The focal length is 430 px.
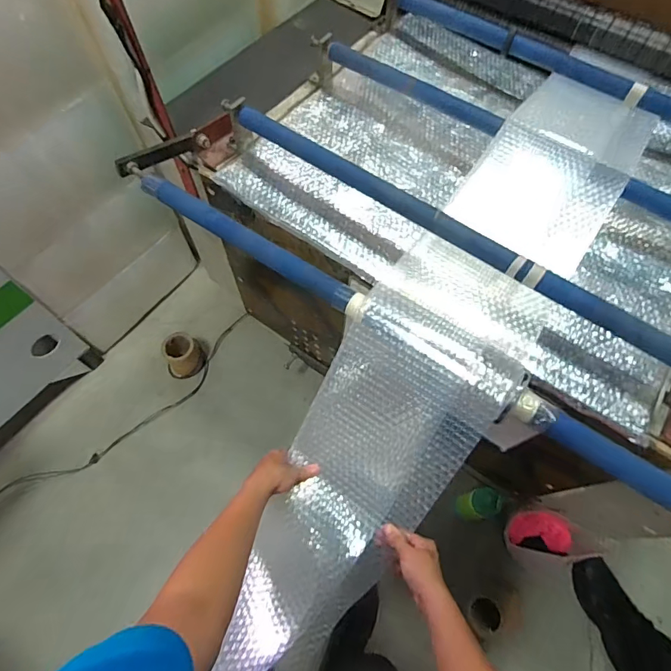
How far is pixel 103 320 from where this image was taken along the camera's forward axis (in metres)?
1.384

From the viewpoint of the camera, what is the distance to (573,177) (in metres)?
0.702

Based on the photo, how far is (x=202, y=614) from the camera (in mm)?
380

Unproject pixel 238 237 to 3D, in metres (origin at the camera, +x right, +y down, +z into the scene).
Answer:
(-0.151, -0.154, 0.663)

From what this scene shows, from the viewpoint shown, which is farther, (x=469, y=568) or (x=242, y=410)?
(x=242, y=410)

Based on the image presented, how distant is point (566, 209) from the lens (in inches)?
26.94

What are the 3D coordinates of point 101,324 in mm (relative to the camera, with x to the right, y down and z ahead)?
(-749, -38, 1386)

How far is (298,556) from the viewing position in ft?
2.105

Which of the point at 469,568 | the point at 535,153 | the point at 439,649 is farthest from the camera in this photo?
the point at 469,568

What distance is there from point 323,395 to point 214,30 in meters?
0.966

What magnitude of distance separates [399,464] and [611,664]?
1034 mm

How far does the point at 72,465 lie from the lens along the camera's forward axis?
1.312 m

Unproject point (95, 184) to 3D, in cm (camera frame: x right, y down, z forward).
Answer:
(-61.0, -38.7, 108.6)

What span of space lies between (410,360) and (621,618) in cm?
110.1

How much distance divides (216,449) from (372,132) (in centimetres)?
103.6

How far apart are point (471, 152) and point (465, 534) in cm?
96.6

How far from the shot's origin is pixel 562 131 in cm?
74.9

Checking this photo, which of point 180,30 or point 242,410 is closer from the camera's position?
point 180,30

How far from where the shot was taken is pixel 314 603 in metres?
0.605

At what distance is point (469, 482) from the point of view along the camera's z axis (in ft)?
3.819

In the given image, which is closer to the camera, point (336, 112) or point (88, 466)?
point (336, 112)

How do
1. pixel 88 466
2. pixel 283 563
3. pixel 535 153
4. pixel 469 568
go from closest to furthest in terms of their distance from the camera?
pixel 283 563 < pixel 535 153 < pixel 469 568 < pixel 88 466

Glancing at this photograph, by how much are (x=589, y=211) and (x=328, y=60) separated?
604 millimetres
